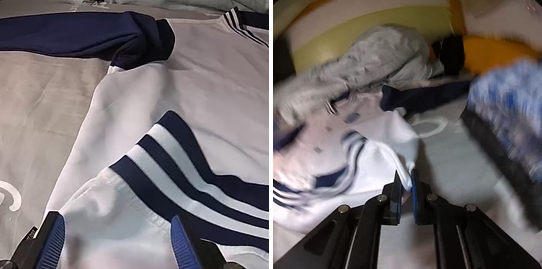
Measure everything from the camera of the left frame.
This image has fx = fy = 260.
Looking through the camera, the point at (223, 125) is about 28 centimetres away.
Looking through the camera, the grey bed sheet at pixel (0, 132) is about 24 centimetres away.
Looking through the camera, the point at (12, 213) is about 18 centimetres away.
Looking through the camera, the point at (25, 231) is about 17 centimetres away.
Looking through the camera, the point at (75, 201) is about 16 centimetres away.
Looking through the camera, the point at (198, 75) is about 36 centimetres away.
